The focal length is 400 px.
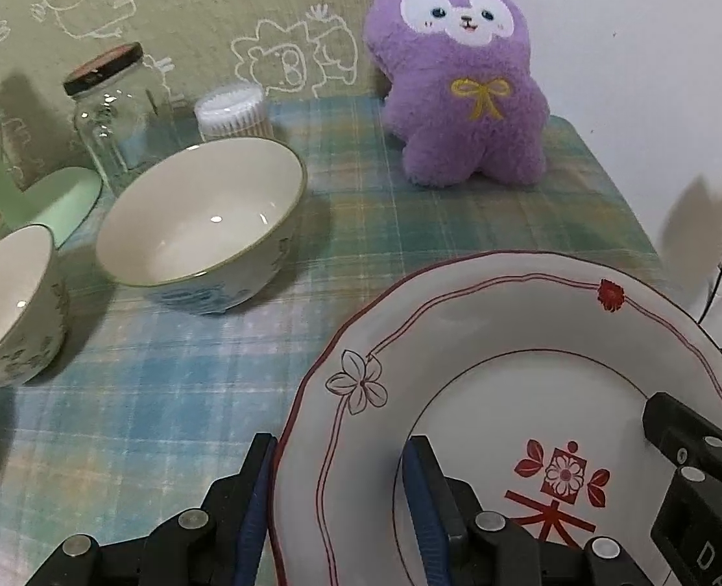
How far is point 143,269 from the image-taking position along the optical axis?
21.3 cm

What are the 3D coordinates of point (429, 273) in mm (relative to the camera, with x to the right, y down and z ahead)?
(25, -7, 143)

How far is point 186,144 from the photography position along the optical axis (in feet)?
1.141

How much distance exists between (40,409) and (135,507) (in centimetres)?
11.3

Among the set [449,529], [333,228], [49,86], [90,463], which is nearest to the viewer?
[449,529]

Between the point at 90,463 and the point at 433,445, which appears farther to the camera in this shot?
the point at 90,463

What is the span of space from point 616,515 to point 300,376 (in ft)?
0.543

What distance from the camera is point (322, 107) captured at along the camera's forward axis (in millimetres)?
378

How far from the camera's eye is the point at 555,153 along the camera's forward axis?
13.03 inches

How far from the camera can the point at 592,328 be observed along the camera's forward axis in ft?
0.455

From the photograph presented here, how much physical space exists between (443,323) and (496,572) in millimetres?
90

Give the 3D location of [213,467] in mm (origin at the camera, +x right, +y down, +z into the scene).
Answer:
(-74, 86, 177)

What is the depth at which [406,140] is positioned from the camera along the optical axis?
0.971ft

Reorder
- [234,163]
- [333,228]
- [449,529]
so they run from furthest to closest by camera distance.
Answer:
1. [333,228]
2. [234,163]
3. [449,529]

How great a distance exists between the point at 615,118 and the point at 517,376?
1.435ft

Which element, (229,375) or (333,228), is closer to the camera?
(229,375)

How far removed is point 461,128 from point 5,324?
0.368 meters

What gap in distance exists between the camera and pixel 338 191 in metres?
0.301

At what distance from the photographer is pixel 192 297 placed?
0.586 ft

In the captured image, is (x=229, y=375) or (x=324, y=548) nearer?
(x=324, y=548)

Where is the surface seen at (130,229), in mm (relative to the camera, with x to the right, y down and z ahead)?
(-138, -42, 212)

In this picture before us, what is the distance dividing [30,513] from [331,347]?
0.743ft

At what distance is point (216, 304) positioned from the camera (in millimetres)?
196
